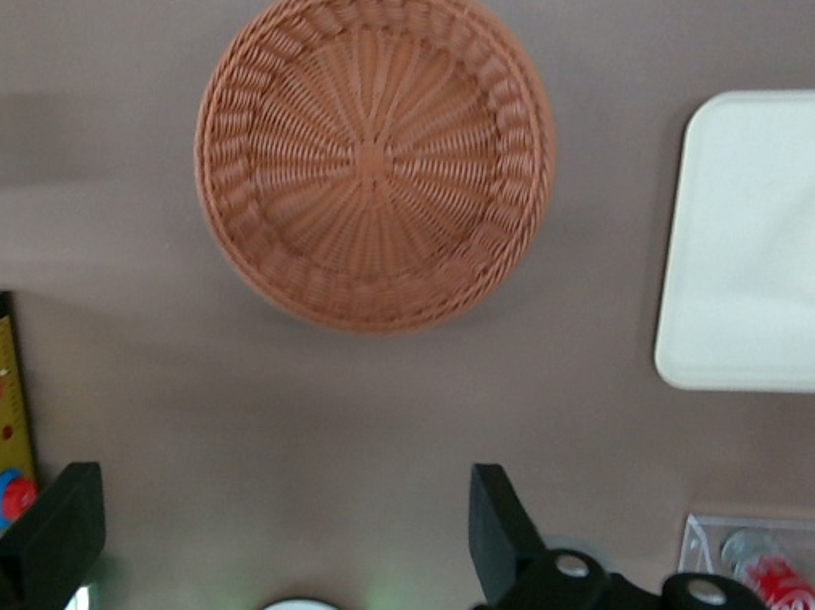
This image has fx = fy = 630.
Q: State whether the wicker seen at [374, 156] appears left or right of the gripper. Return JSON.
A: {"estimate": "right"}
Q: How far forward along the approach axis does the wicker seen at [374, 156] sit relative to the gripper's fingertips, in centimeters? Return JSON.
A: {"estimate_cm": 41.0}
